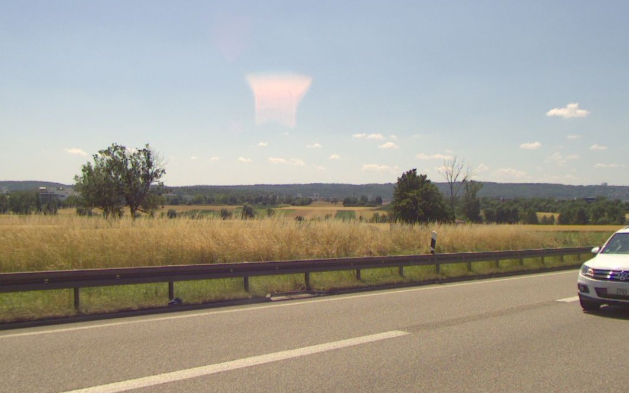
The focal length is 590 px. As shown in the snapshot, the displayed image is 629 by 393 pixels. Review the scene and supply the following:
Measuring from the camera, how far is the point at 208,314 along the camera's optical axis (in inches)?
396

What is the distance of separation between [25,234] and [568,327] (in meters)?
10.8

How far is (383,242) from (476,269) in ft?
11.8

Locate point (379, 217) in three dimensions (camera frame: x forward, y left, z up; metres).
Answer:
(22.58, -2.40, -0.78)

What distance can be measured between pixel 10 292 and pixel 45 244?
104 inches

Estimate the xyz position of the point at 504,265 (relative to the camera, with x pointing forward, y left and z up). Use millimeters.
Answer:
(21661, -6623, -2352)

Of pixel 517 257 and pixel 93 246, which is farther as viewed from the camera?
pixel 517 257

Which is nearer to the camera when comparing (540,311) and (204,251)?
(540,311)

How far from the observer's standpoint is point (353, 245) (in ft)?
68.3

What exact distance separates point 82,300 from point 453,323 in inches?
250

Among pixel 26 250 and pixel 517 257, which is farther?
pixel 517 257

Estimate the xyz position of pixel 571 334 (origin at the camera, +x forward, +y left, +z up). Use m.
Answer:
(8.90, -3.64, -1.91)

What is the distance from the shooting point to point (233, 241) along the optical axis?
17.6 meters

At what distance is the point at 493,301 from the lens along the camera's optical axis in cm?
1259

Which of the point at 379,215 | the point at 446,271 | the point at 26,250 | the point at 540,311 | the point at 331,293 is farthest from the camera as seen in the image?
the point at 379,215

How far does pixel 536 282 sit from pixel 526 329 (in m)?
8.59

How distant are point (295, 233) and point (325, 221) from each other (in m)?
3.71

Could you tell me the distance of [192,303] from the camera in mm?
10979

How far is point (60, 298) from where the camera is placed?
9.86 m

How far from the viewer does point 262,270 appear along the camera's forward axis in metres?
12.7

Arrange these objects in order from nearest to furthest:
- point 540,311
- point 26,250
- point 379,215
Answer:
point 540,311
point 26,250
point 379,215

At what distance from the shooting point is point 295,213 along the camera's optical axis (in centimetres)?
1981

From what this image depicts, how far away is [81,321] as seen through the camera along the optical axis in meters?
8.94
